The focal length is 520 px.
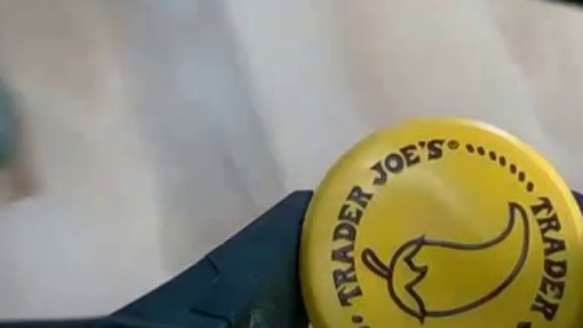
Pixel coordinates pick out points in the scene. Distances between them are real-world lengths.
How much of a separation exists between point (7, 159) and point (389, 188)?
265 millimetres

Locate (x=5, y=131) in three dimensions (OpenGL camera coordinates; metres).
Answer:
(-0.144, 0.018, -0.294)

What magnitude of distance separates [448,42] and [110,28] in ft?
0.621

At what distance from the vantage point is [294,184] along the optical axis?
23.9 cm

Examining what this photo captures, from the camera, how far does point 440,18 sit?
0.252m

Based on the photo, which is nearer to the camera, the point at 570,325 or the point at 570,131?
the point at 570,325

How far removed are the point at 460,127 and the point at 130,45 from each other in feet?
0.850

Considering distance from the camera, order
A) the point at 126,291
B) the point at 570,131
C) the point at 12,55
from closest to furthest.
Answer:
the point at 570,131
the point at 126,291
the point at 12,55

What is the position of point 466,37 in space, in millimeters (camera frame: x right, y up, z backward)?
(88, 64, -249)

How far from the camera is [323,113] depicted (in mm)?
245

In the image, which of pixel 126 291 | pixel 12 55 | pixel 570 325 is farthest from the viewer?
pixel 12 55

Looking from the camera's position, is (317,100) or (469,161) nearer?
(469,161)

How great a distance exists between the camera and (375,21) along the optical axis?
0.831 feet

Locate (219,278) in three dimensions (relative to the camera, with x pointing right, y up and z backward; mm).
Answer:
(-9, -15, -72)

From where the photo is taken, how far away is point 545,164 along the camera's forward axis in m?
0.078

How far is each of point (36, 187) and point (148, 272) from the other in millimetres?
73

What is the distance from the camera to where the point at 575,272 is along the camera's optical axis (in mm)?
73

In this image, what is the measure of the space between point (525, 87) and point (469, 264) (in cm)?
19.6

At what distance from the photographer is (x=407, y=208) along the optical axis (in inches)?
3.13

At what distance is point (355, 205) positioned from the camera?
0.267 ft

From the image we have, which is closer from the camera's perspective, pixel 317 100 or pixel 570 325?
pixel 570 325

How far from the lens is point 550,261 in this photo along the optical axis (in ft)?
0.242

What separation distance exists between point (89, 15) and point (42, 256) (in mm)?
132
